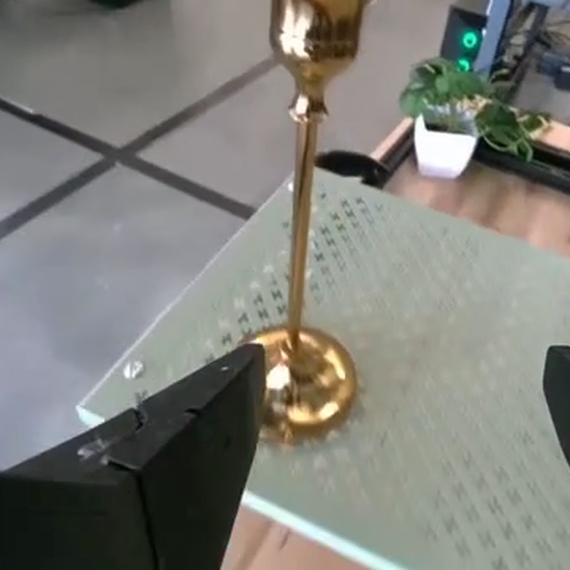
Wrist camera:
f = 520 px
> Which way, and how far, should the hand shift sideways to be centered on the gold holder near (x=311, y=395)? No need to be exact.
3 cm to the left.
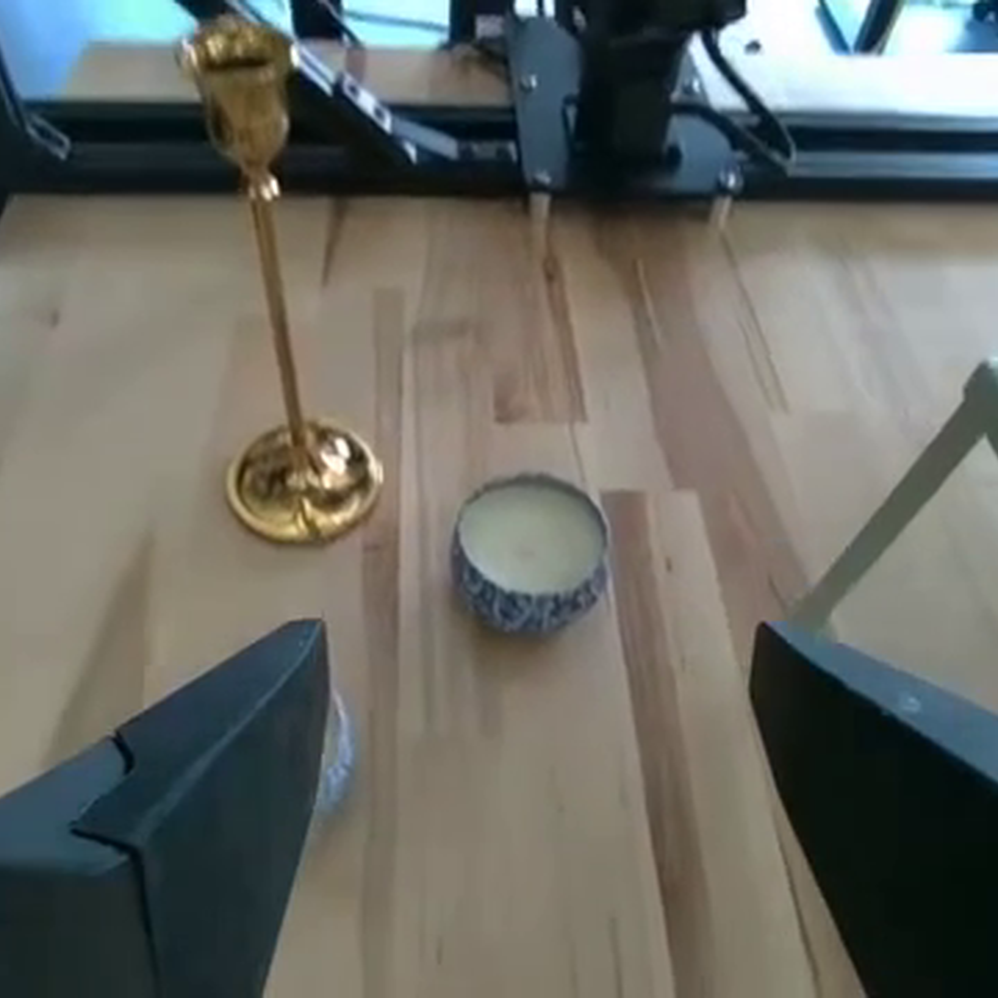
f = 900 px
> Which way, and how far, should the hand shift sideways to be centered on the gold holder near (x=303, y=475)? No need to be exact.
8 cm to the left.
